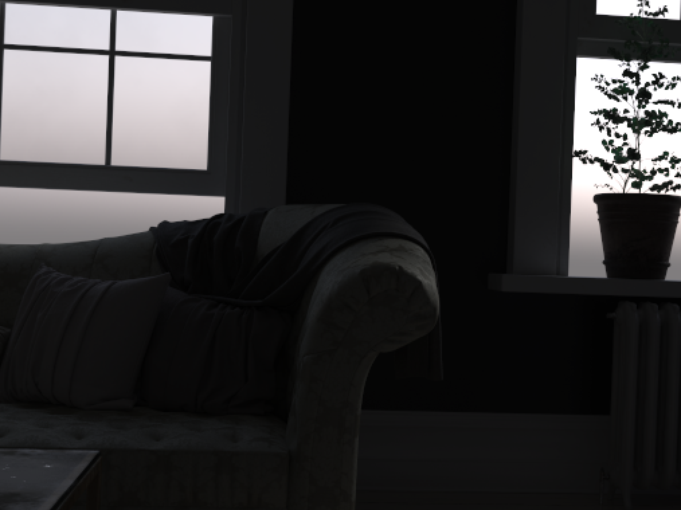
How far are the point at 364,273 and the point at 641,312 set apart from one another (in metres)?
1.85

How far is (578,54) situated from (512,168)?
0.55 m

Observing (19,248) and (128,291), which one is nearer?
(128,291)

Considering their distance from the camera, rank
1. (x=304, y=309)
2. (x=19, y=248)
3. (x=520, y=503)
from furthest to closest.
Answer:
1. (x=520, y=503)
2. (x=19, y=248)
3. (x=304, y=309)

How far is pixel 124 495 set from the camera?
3217 mm

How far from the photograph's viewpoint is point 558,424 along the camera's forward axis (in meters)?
4.96

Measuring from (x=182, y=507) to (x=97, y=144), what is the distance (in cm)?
202

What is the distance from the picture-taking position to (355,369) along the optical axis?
3.24 metres

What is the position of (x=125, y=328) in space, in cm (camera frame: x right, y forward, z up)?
(-67, 380, -23)

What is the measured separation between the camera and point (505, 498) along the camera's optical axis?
15.7 ft

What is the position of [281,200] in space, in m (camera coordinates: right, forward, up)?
(-0.23, 4.77, 0.22)

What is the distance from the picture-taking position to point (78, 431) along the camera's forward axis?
336cm

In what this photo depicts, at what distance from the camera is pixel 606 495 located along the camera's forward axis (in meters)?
4.90

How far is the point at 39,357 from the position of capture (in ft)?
12.5

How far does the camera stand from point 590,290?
468cm

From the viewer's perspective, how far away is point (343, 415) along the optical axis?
3235 millimetres

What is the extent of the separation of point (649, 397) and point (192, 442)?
2.10m

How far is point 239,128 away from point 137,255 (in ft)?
2.74

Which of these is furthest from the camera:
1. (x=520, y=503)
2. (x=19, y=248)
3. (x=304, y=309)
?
(x=520, y=503)

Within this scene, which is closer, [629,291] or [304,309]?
[304,309]

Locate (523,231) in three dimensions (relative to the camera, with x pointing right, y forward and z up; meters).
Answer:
(0.75, 4.82, 0.10)

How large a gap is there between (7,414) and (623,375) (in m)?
2.39
